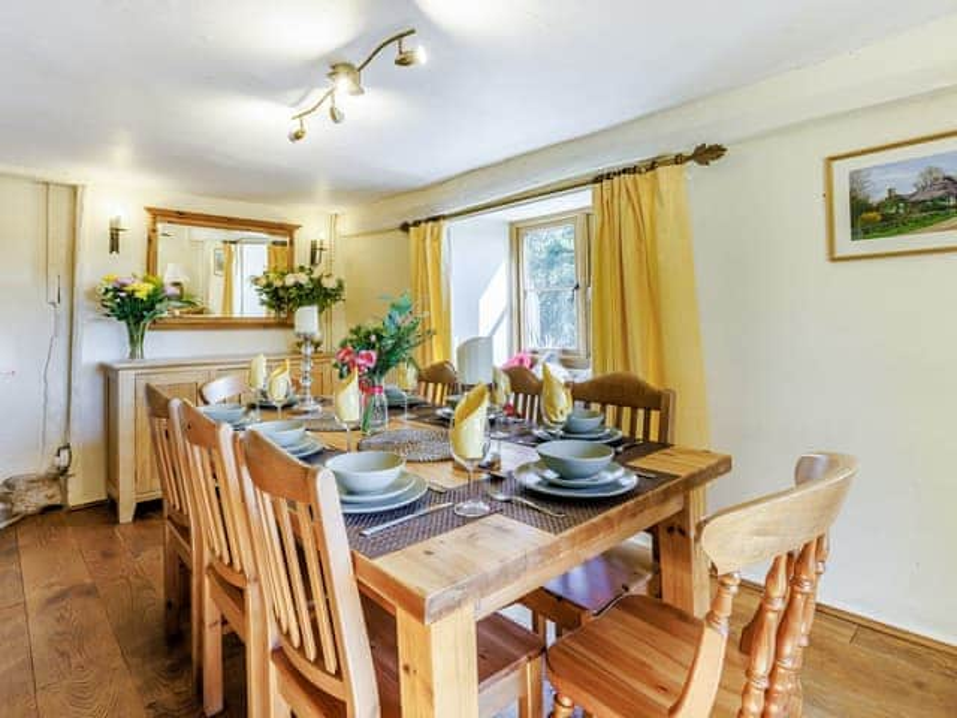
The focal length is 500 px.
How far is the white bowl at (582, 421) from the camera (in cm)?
163.0
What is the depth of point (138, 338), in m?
3.230
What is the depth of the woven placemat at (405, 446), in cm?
163.6
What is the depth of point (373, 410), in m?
1.683
